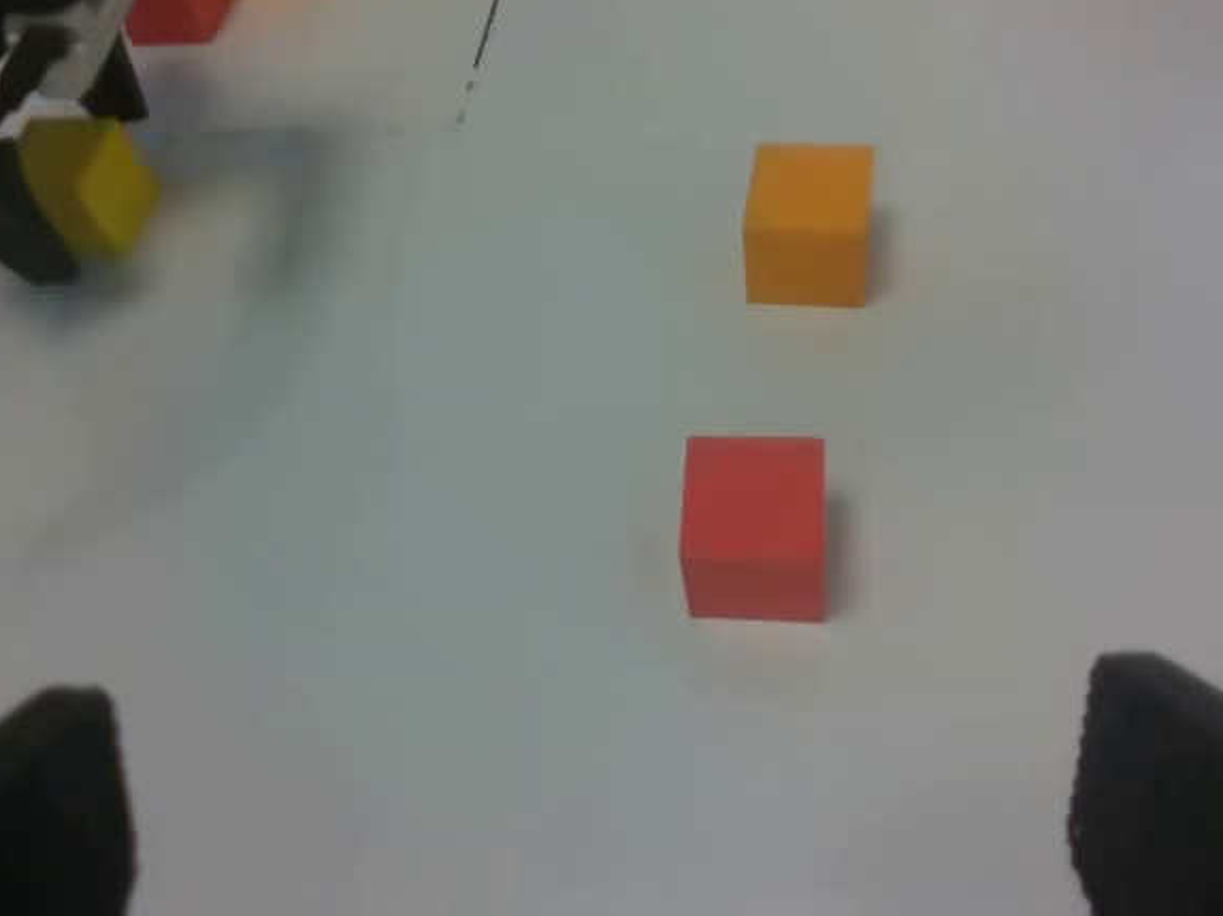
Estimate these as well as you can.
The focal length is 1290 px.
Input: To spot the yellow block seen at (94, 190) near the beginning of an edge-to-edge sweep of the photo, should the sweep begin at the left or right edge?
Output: left
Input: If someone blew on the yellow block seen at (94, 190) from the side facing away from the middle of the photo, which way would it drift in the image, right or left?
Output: right
